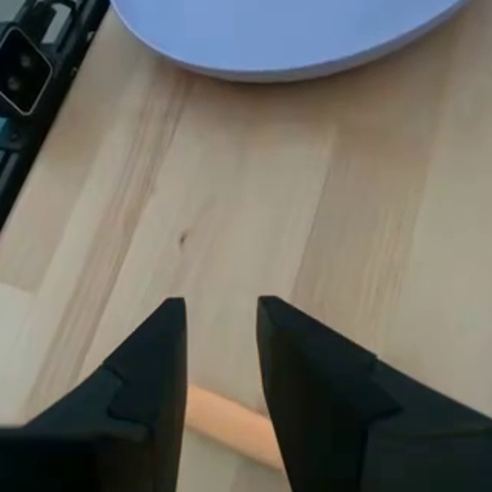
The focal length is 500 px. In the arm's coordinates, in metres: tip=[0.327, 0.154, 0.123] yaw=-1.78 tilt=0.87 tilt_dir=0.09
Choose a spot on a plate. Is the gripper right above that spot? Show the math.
Plate: pixel (250, 22)
Spot straight below the gripper: (307, 406)
Gap right in the image ≈ -0.009 m
Gap up in the image ≈ 0.233 m
Image right, in the arm's axes = (cos(yaw), sin(yaw)) = (cos(-1.78), sin(-1.78)) = (-0.208, -0.978)
Image up, in the arm's axes = (-sin(yaw), cos(yaw)) = (0.978, -0.208)
Move = gap right * image right + gap up * image up = -0.009 * (-0.208, -0.978) + 0.233 * (0.978, -0.208) = (0.230, -0.040) m
Target = tip + move = (0.327, 0.154) + (0.230, -0.040) = (0.557, 0.114) m
Length of the move = sqrt(0.230^2 + (-0.040)^2) = 0.233 m
Lined up (within 0.02 m)? 0.233 >= 0.02, so no
